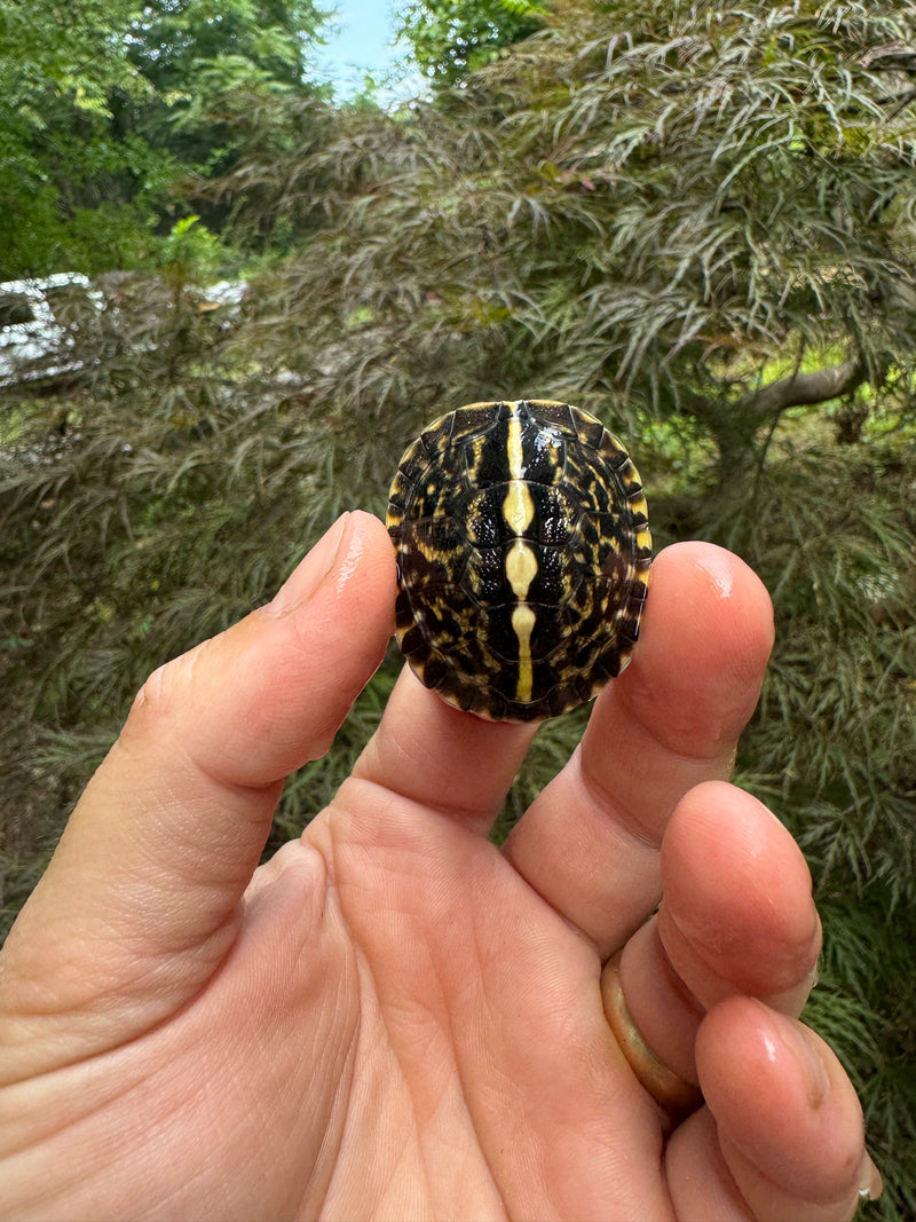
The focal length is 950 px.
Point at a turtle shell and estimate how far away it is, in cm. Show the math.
Location: (519, 557)
Edges: (519, 400), (519, 719)
Size in pixels = 719 − 400 = 319 px
Actual size ≈ 3.6 cm
Depth = focal length × actual size ÷ size in pixels = 950 × 3.6 ÷ 319 = 10.7 cm
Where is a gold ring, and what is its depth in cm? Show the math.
Location: (642, 1053)
Edges: (601, 972), (682, 1116)
Size in pixels = √((682 − 601)² + (1116 − 972)²) = 165 px
Actual size ≈ 1.8 cm
Depth = focal length × actual size ÷ size in pixels = 950 × 1.8 ÷ 165 = 10.4 cm
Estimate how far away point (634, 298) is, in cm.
13.2
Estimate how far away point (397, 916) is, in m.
0.107
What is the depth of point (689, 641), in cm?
10.6
